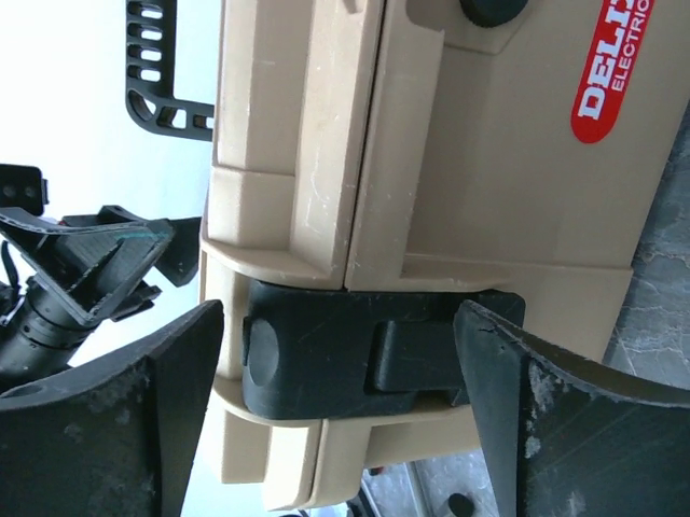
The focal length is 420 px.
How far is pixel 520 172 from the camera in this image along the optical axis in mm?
172

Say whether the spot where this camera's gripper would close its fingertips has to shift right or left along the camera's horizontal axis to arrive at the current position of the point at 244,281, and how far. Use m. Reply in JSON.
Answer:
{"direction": "left", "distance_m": 0.033}

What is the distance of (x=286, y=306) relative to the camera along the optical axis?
0.134 meters

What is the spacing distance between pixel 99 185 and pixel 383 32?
62.5 cm

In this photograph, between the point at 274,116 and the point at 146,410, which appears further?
the point at 274,116

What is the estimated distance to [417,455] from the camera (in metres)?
0.194

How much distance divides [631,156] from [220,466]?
0.735 ft

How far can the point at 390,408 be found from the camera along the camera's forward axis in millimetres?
159

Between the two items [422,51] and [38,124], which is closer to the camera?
[422,51]

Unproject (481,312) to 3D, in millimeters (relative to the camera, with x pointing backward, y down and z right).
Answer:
(-128, 16, 42)

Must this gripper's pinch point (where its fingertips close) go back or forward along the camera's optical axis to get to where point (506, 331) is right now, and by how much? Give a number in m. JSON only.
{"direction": "back", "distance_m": 0.039}

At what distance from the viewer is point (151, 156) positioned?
24.73 inches

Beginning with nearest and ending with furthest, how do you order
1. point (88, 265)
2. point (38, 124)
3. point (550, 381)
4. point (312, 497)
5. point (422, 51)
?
1. point (550, 381)
2. point (422, 51)
3. point (312, 497)
4. point (88, 265)
5. point (38, 124)

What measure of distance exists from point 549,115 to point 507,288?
7.2 cm

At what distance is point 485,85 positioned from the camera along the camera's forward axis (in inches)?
6.09

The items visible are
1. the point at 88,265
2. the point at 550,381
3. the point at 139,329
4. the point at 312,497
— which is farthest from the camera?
the point at 139,329

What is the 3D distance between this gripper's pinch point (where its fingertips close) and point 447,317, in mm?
41

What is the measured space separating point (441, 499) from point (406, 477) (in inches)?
2.91

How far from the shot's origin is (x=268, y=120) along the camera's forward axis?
144 millimetres

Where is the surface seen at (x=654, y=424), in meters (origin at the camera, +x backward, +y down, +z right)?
(-0.055, 0.022, 0.041)

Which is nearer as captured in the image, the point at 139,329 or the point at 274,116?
the point at 274,116

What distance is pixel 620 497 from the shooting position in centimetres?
6.7

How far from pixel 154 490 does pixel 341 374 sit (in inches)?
2.68

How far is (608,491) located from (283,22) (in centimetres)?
14.2

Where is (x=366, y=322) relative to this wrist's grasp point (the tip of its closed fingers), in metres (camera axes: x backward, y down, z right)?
(0.006, 0.004, 0.010)

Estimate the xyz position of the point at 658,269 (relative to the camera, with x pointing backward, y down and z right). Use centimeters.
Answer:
(-21.2, 0.5, 16.0)

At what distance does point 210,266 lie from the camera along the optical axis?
0.520ft
